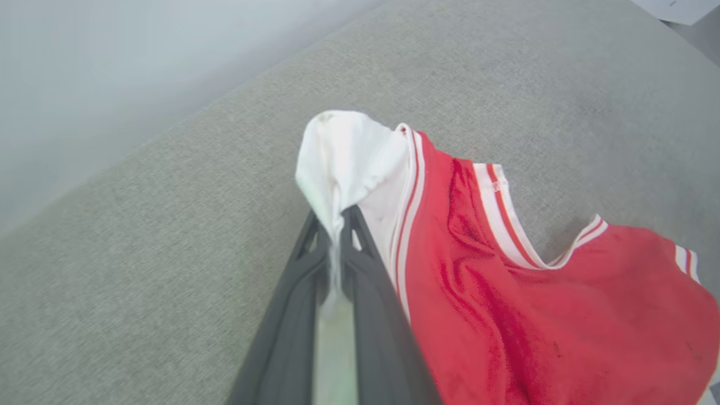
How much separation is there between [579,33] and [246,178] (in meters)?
0.39

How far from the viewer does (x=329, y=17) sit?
0.46 m

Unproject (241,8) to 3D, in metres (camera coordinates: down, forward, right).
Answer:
(-0.235, 0.344, -0.143)

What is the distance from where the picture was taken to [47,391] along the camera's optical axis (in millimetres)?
157

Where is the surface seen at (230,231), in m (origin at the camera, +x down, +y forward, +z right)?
(0.020, 0.201, -0.087)

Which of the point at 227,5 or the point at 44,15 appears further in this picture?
the point at 227,5

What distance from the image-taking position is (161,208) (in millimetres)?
206

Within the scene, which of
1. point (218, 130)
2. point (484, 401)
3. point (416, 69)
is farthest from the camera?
point (416, 69)

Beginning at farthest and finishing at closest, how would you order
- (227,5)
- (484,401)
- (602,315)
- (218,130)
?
1. (227,5)
2. (218,130)
3. (602,315)
4. (484,401)

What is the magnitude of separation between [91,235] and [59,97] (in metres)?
0.18

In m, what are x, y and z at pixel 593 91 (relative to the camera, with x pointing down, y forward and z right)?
(-0.109, 0.289, 0.229)

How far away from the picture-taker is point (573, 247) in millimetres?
215

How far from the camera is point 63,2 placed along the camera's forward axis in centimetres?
21.8

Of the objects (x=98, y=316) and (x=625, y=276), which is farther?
(x=625, y=276)

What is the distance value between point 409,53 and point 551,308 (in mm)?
241

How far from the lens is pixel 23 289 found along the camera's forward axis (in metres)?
0.18

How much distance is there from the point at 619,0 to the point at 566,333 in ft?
1.50

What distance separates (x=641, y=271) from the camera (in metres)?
0.21

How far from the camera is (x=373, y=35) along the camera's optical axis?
295 millimetres

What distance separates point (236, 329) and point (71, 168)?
1.077ft

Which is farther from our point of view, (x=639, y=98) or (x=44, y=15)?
(x=639, y=98)

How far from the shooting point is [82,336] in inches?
6.68

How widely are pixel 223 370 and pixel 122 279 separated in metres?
0.09
